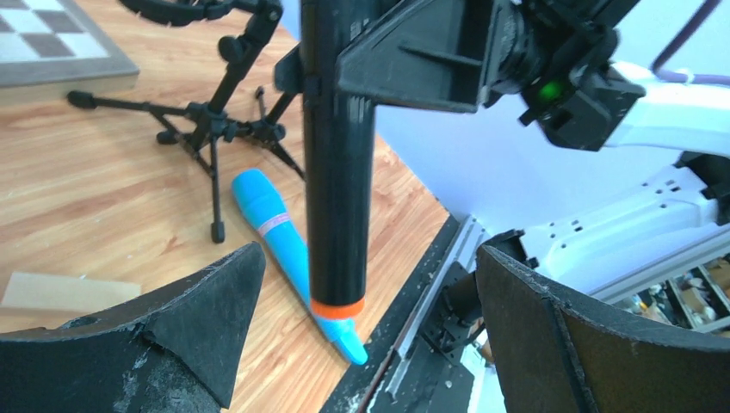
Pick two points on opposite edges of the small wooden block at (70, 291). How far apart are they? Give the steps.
Actual size ≈ 2.3 cm
Edge pixels: (69, 310), (72, 277)
Size in the image = √((72 − 69)² + (310 − 277)²) = 33 px
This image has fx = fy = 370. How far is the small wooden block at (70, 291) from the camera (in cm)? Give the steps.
Depth = focal length × actual size ÷ size in the image = 370 × 2.3 ÷ 33 = 25.8 cm
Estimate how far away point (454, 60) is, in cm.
17.9
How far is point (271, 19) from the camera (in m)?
0.303
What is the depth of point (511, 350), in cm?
11.2
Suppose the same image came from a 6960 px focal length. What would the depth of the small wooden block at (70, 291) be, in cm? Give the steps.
Depth = focal length × actual size ÷ size in the image = 6960 × 2.3 ÷ 33 = 485.1 cm
